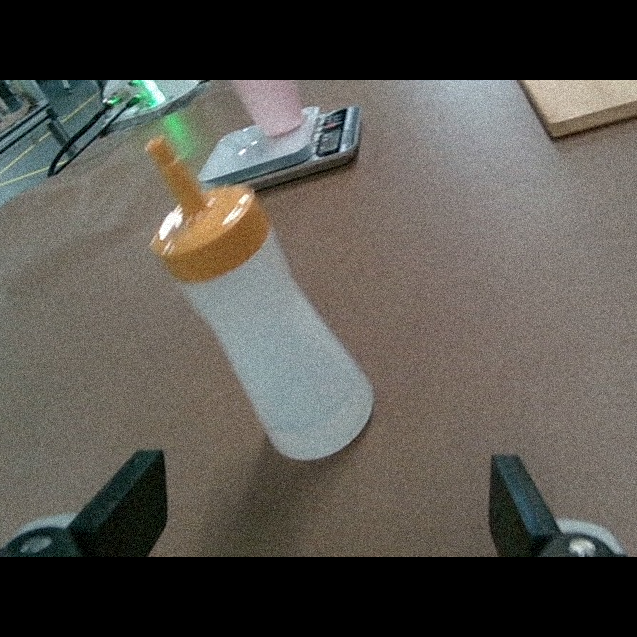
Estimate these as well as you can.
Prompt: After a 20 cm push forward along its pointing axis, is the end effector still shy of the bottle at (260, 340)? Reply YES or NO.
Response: NO

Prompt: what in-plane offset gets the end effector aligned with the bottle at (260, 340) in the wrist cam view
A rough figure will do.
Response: 4 cm to the left and 1 cm up should do it.

